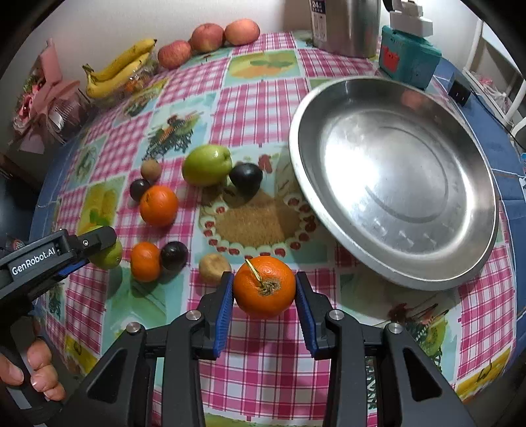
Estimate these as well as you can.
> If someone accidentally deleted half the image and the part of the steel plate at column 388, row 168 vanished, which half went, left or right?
Right.
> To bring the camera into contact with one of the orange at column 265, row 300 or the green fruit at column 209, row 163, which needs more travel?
The green fruit.
